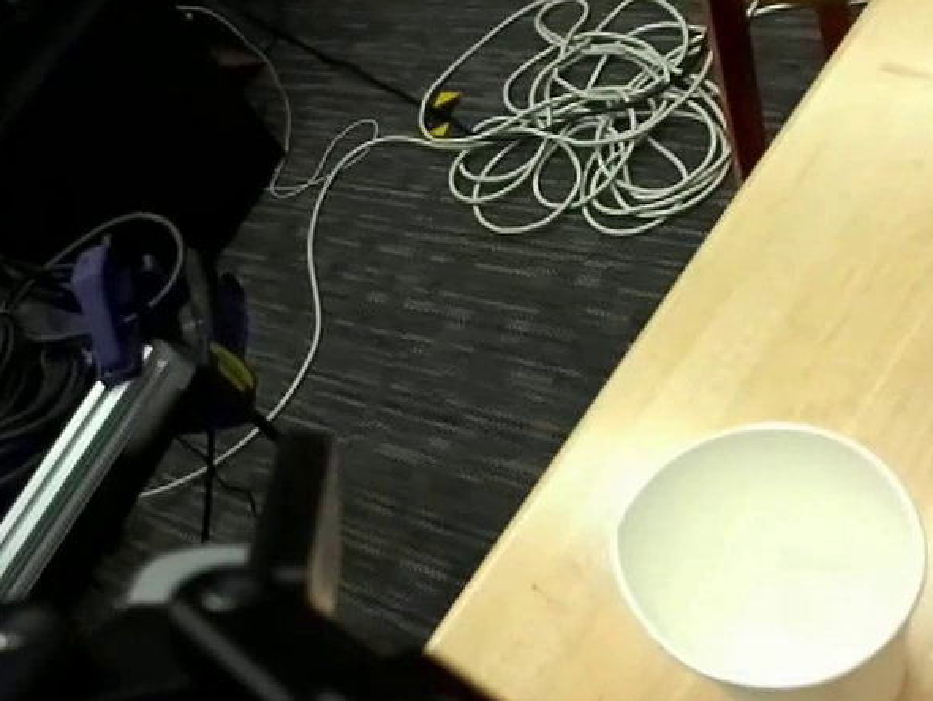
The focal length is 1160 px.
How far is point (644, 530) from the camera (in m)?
0.337
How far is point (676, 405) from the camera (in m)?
0.455
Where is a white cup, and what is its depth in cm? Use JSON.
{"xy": [772, 529], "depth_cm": 33.3}
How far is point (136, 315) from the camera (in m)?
0.752
